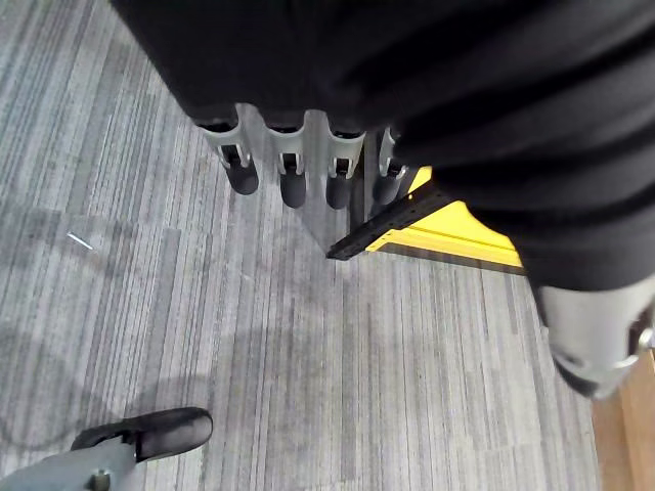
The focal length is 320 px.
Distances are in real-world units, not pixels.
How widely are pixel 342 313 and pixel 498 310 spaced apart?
482 millimetres

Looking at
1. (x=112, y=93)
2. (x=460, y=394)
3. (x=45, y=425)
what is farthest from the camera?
(x=460, y=394)

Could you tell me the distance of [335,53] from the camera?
5.4 cm

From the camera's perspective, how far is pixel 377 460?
2.214 feet

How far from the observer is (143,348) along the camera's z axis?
0.559 metres

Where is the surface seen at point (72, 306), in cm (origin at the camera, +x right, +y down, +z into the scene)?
(-43.9, 7.2, 53.5)

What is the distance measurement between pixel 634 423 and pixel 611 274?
51.46 inches

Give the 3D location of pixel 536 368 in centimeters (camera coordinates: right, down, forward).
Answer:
(57.3, 29.9, 90.4)

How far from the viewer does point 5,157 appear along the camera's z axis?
0.542m

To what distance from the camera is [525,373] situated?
0.882m

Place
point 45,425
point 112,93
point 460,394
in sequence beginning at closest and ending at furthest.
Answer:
point 45,425 < point 112,93 < point 460,394

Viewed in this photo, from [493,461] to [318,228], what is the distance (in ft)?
2.335

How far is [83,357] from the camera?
1.728ft

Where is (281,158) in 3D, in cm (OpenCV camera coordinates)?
(-2.5, -5.1, 15.4)

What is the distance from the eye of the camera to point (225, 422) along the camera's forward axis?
0.582 metres

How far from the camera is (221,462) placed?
0.567 meters

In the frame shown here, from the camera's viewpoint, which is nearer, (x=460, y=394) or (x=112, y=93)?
(x=112, y=93)

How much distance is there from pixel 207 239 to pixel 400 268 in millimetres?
454

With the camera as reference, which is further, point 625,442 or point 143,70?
point 625,442

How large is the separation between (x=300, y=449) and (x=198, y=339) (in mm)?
291

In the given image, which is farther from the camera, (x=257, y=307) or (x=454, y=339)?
(x=454, y=339)

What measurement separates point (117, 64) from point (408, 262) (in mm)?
764

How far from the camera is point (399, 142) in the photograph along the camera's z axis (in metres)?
0.067
